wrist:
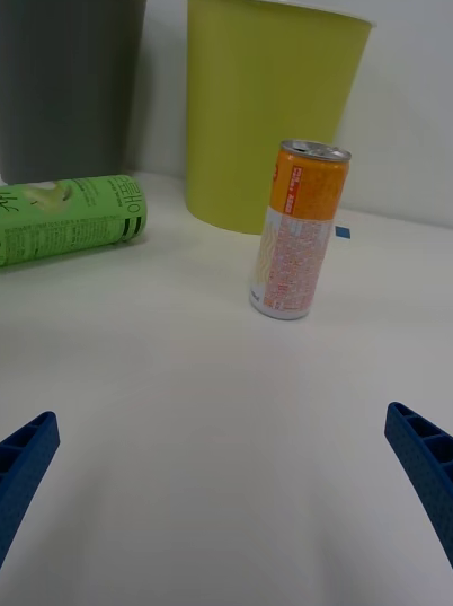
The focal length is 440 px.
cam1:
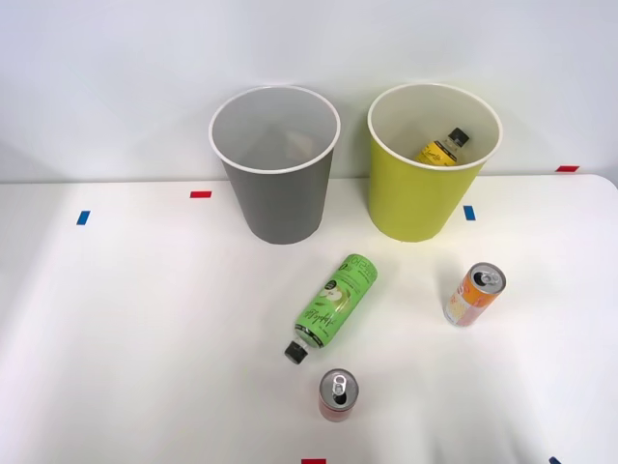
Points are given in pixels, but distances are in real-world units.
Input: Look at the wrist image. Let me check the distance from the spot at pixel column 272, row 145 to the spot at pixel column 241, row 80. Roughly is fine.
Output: 0.07 metres
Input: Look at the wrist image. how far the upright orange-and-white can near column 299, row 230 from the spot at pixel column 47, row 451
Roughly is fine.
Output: 0.23 metres
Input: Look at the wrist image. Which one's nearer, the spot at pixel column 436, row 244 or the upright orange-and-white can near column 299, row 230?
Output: the upright orange-and-white can near column 299, row 230
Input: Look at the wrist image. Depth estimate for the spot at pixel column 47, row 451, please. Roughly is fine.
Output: 0.14 metres
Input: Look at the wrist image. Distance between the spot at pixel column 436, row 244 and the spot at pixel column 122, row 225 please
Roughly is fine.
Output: 0.41 metres
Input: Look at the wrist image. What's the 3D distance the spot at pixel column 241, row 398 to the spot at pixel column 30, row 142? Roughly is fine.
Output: 0.40 metres
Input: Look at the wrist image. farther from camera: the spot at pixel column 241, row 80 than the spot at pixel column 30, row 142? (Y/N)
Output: N
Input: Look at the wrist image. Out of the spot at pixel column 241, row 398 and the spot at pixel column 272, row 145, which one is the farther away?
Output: the spot at pixel column 272, row 145
